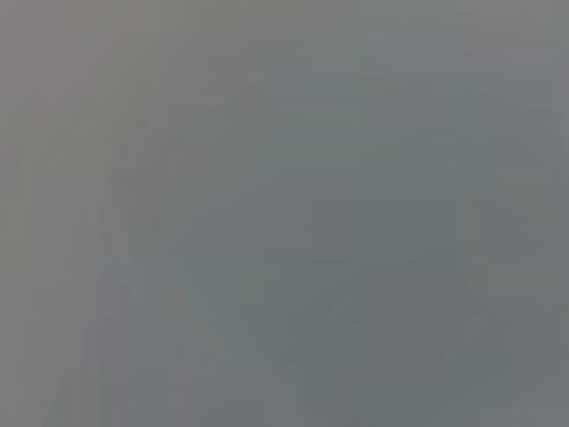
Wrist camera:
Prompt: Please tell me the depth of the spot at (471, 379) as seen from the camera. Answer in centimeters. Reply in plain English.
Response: The distance between the lens and the spot at (471, 379) is 49.7 centimeters.

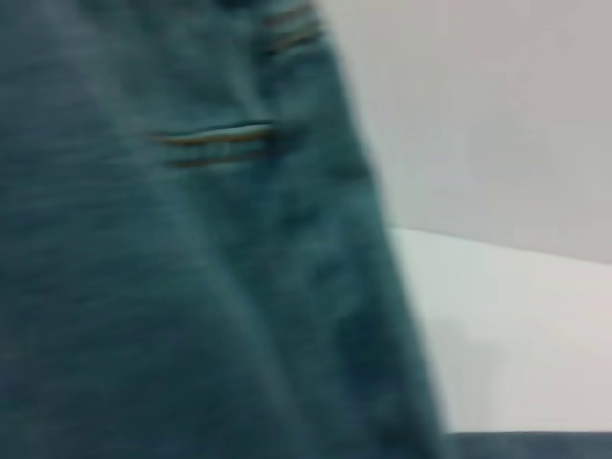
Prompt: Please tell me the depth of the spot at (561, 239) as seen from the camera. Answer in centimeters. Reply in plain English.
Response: The distance between the lens and the spot at (561, 239) is 36.9 centimeters.

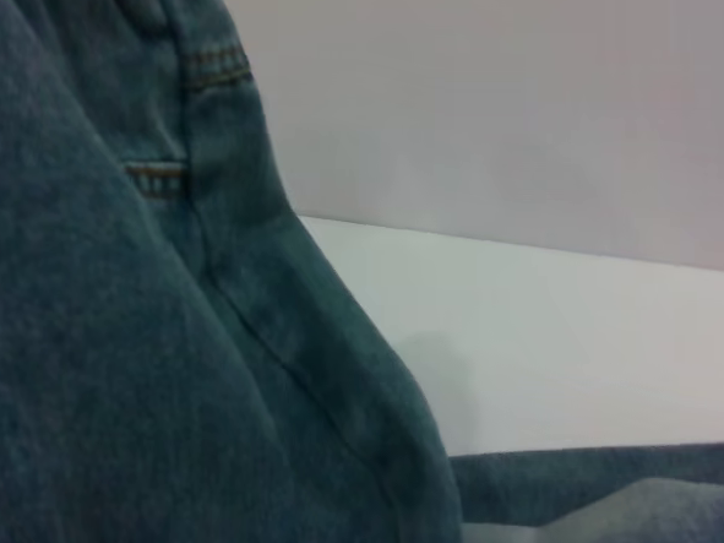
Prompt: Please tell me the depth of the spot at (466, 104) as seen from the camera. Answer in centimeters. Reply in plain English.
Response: The distance between the lens and the spot at (466, 104) is 40.3 centimeters.

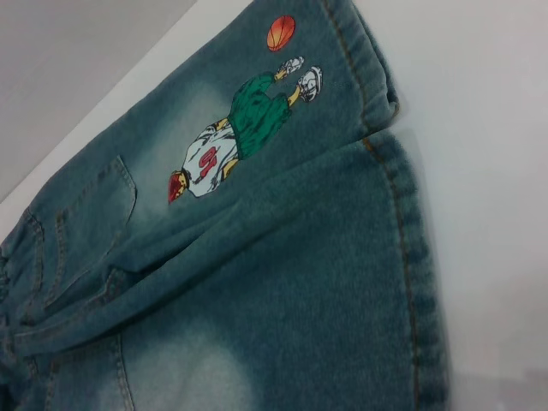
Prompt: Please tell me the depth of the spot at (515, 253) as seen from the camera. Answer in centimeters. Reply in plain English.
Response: The distance between the lens and the spot at (515, 253) is 22.1 centimeters.

